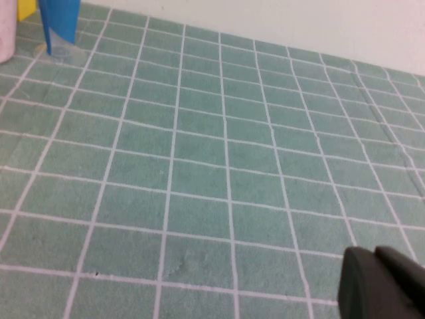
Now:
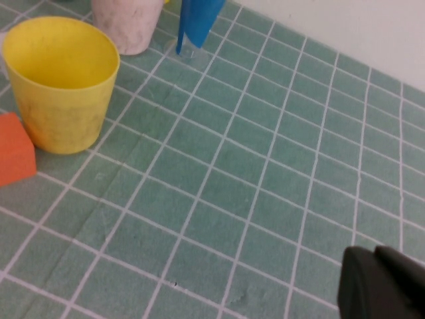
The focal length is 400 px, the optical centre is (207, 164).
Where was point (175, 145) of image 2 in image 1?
[66, 137]
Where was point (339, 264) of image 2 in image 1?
[276, 208]
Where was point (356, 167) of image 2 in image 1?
[266, 121]
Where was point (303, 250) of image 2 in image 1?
[236, 204]
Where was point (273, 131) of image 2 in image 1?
[174, 106]
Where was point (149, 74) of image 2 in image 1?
[19, 77]
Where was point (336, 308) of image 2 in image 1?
[286, 249]
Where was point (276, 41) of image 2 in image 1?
[155, 31]
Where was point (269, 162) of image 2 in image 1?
[177, 133]
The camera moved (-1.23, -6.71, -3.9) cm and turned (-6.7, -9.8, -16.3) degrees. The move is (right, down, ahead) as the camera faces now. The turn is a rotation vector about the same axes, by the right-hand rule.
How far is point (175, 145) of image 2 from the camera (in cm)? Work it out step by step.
Same point in image 1: (66, 137)
Lens distortion: small
Without the rotation = (66, 137) rotated by (6.7, 9.8, 16.3) degrees = (156, 64)
Disparity in y = 64 − 145 = -81 px
Pixels from centre = 64 − 164 = -100 px
Depth = (focal length × move down − pixels from centre × move ahead) / disparity = (400 × (-6.71) − (-100) × (-3.9)) / (-81) = (-2684 − 390) / (-81) = -3074 / (-81) = 38.0 cm
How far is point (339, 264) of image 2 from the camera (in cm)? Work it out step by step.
Same point in image 1: (276, 208)
Lens distortion: small
Without the rotation = (276, 208) rotated by (6.7, 9.8, 16.3) degrees = (338, 191)
Disparity in y = 191 − 264 = -73 px
Pixels from centre = 191 − 164 = 27 px
Depth = (focal length × move down − pixels from centre × move ahead) / disparity = (400 × (-6.71) − 27 × (-3.9)) / (-73) = (-2684 − (-105.3)) / (-73) = -2578.7 / (-73) = 35.3 cm
